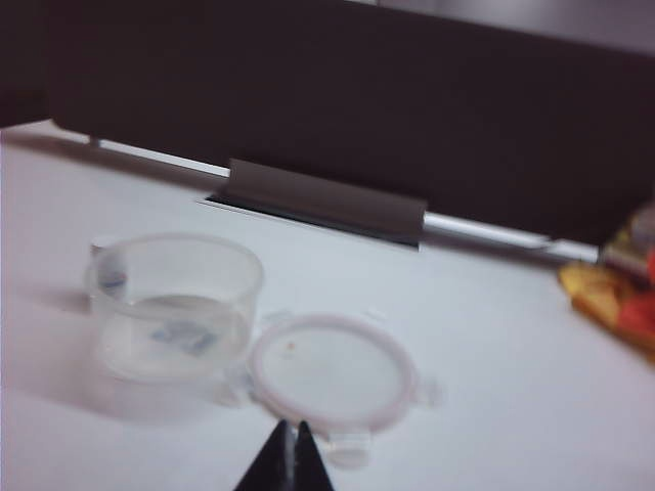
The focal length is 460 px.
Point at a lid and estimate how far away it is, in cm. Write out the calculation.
Pixel: (333, 372)
Opposite edges: (252, 374), (416, 374)
Size in pixels = 416 - 252 = 164 px
Actual size ≈ 15.4 cm
Depth = focal length * actual size / size in pixels = 460 * 15.4 / 164 = 43.2 cm
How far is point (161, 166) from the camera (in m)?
0.919
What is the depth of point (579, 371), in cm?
49.9
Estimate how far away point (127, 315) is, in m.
0.371
